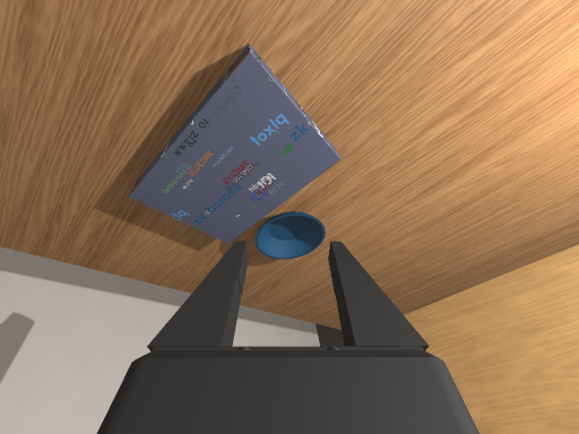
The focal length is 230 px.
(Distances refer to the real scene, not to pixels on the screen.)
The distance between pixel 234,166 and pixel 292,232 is 16.2 cm.
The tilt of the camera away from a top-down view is 47°.
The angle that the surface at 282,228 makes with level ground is 0°.
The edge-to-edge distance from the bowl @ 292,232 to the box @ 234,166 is 0.8 cm.
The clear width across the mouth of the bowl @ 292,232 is 10.1 cm.
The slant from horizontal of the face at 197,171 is 0°.
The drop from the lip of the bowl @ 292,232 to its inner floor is 2.3 cm.
